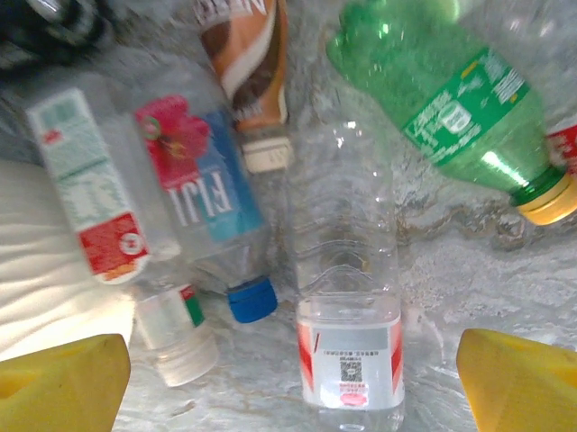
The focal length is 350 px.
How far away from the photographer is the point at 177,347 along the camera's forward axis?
0.746 ft

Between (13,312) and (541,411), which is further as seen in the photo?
(13,312)

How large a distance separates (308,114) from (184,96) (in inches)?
3.31

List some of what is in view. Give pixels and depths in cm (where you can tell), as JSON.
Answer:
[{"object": "brown-labelled bottle", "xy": [253, 63], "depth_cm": 20.7}, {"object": "Fiji bottle", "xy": [208, 199], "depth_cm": 20.8}, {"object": "clear bottle", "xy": [347, 261]}, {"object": "green bottle", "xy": [433, 90], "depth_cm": 17.6}]

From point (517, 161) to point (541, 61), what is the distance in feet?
0.285

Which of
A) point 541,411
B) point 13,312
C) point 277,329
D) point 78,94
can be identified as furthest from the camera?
point 277,329

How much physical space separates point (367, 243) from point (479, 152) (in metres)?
0.086

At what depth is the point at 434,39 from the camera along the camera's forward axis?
181 millimetres

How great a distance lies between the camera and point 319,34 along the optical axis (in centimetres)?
23.9

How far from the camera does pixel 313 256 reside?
222mm

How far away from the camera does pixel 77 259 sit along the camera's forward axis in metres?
0.225

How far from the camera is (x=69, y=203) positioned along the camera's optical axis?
0.216 metres

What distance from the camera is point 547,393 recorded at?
63 millimetres

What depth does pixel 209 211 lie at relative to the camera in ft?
0.686

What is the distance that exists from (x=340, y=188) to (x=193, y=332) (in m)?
0.138

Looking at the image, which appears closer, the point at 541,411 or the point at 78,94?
the point at 541,411

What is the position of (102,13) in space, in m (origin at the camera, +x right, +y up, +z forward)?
(-0.132, 0.143, 0.245)

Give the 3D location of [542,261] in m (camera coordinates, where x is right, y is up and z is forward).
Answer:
(0.162, -0.029, 0.224)
